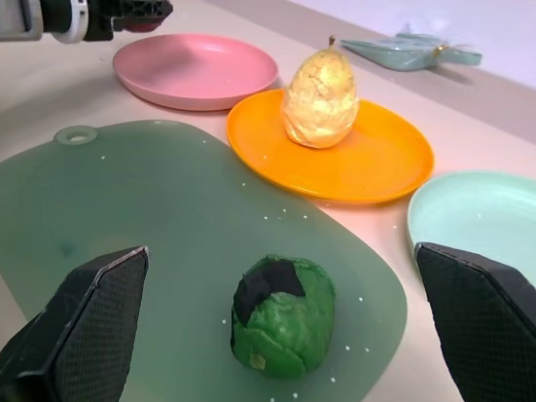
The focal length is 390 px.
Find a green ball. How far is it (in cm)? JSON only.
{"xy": [284, 299], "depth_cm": 17.6}
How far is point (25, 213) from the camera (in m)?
0.275
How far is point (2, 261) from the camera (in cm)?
24.4
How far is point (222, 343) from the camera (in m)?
0.215
